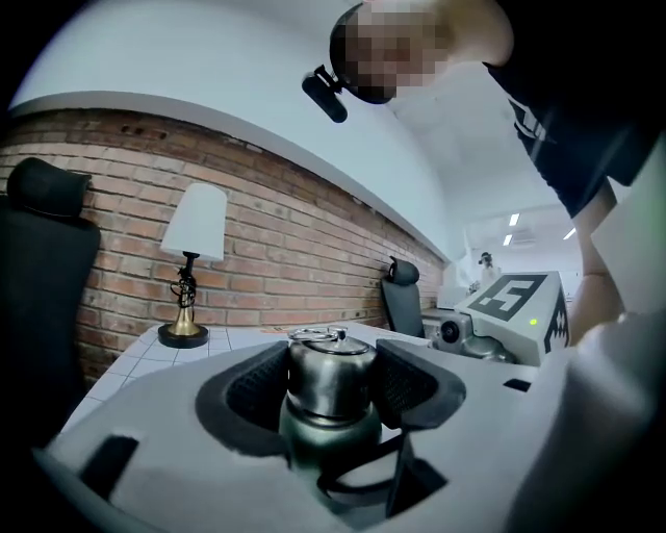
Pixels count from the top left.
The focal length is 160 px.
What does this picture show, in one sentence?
A gripper's jaws are around a metal container with a lid at a white table, with a lamp, office chairs, a brick wall and a person leaning over nearby.

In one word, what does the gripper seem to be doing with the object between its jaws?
Grasping

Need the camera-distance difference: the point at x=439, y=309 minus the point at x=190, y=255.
Approx. 116.5 cm

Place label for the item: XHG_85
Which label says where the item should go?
XHG_85

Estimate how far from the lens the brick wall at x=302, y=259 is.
Approx. 63.8 cm

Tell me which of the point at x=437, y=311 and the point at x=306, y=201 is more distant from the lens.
The point at x=437, y=311

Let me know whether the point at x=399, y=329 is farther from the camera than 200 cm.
No

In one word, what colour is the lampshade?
White

